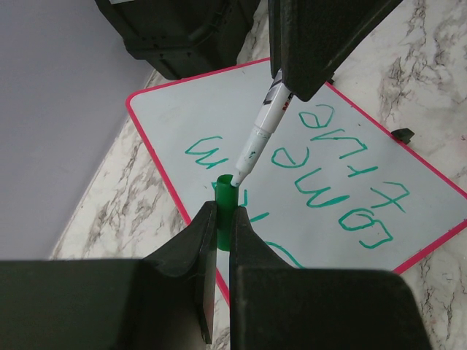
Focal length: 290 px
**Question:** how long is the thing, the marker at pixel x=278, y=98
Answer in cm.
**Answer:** 5.0 centimetres

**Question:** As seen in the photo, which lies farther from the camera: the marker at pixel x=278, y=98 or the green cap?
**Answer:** The green cap

